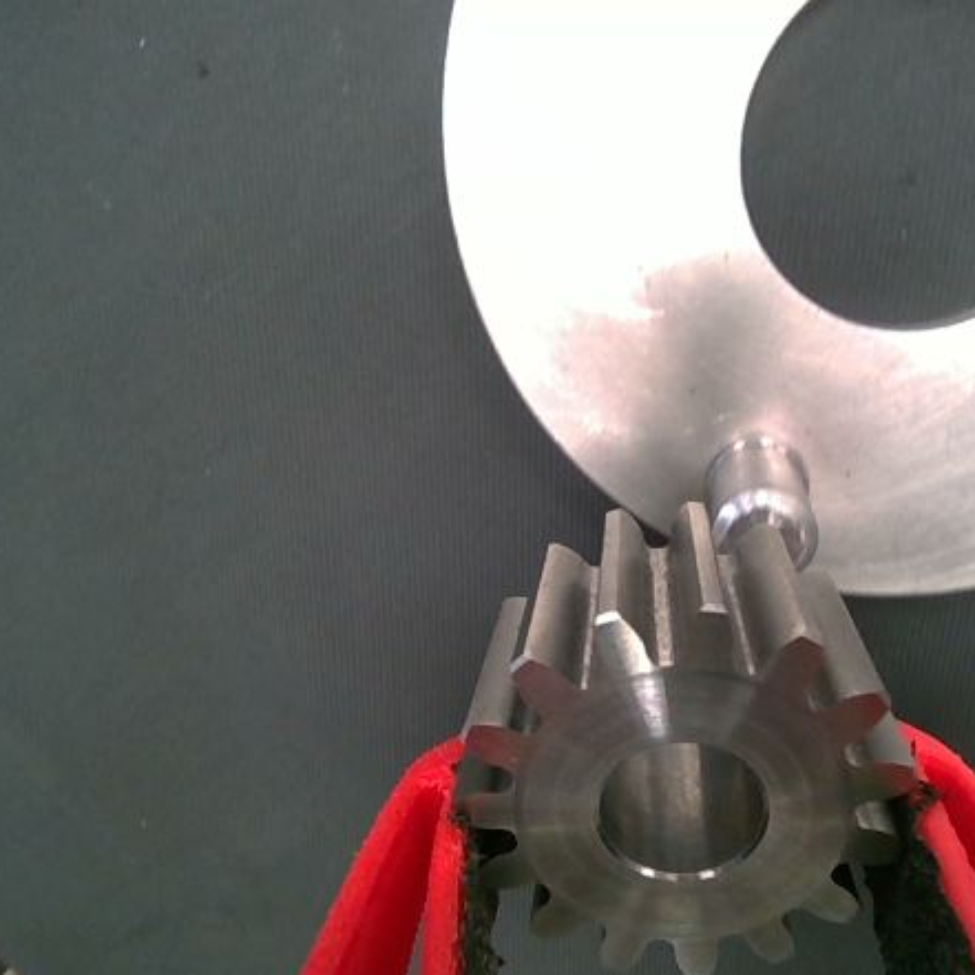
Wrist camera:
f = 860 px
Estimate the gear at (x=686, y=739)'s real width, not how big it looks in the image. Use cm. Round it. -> 4 cm.
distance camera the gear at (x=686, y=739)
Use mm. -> 74 mm.
